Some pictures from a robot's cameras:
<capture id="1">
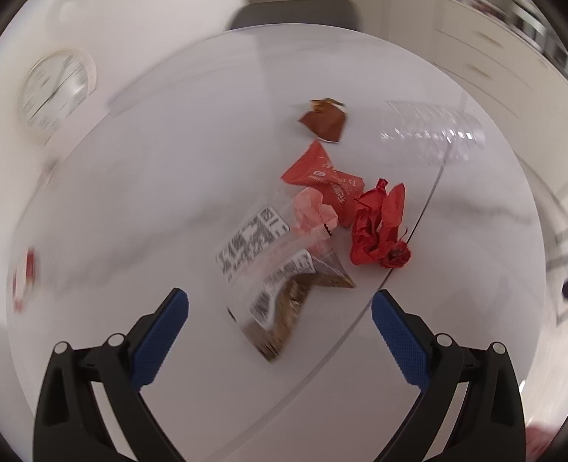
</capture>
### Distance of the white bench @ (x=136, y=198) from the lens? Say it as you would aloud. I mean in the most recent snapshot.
Two hundred forty-nine millimetres.

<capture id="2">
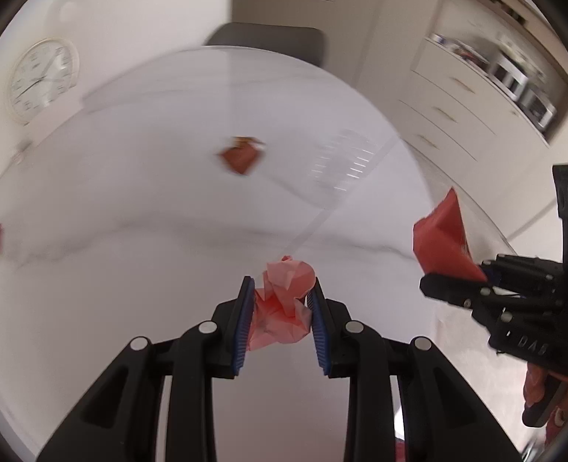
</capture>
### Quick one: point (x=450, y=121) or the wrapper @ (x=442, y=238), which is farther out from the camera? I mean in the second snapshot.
Point (x=450, y=121).

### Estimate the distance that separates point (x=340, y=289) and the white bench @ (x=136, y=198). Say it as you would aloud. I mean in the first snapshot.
Two hundred sixty-five millimetres.

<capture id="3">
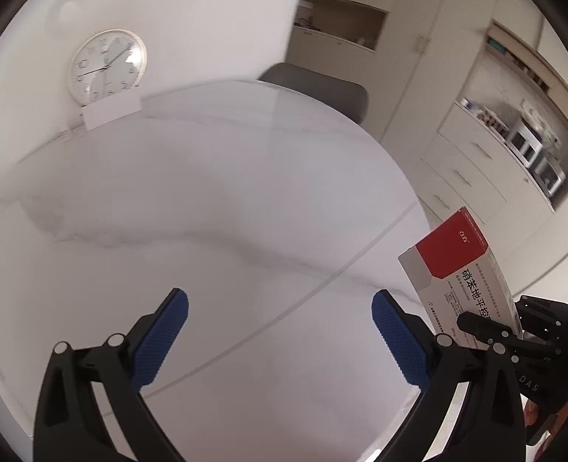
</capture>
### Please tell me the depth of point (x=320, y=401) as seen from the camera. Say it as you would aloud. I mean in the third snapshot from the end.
One hundred thirty-nine millimetres.

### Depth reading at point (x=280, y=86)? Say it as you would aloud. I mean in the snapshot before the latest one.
Four hundred fifty-five millimetres.

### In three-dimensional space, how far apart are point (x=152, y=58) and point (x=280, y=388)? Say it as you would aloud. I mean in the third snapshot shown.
Eight hundred ninety-eight millimetres.

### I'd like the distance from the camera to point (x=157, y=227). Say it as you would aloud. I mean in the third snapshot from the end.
Two hundred twenty-four millimetres.

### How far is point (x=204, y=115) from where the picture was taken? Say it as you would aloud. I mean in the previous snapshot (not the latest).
Three hundred seventy millimetres.

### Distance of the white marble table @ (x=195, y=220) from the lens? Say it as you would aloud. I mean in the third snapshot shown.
Three hundred forty-three millimetres.

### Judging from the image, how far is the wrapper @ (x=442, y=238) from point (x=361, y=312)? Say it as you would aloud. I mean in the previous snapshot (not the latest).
One hundred forty-six millimetres.

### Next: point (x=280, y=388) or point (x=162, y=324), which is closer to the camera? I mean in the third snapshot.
Point (x=162, y=324).

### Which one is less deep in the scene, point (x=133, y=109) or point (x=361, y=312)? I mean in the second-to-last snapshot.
Point (x=361, y=312).

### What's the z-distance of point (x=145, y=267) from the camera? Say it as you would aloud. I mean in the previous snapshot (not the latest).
Two hundred twenty-eight millimetres.

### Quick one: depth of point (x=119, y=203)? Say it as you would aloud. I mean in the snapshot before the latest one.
Two hundred sixty-two millimetres.

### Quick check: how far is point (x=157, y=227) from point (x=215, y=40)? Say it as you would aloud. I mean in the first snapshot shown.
Six hundred sixty-eight millimetres.

